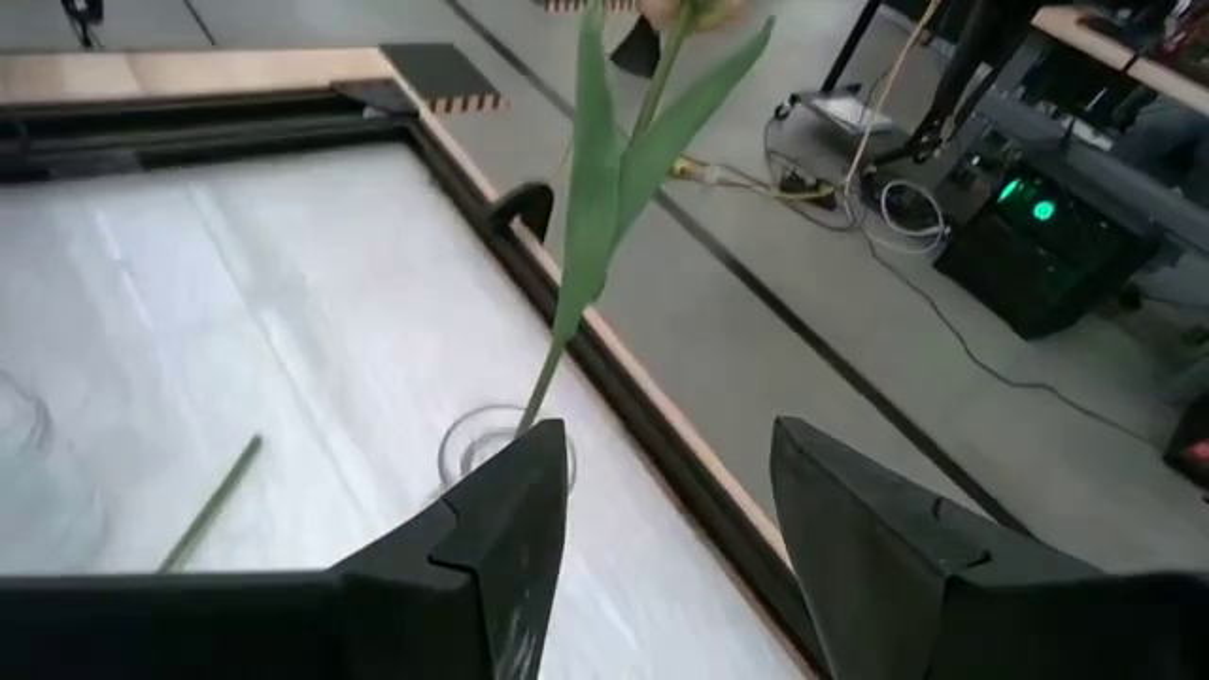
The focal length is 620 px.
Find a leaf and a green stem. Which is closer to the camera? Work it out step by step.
Leaf: at (597, 142), depth ≈ 19.3 cm
Green stem: at (556, 346), depth ≈ 21.4 cm
Compare the depths: 19.3 < 21.4
Closer: leaf
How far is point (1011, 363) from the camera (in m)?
2.106
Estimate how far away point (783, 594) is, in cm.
34.9
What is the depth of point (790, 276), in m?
2.134
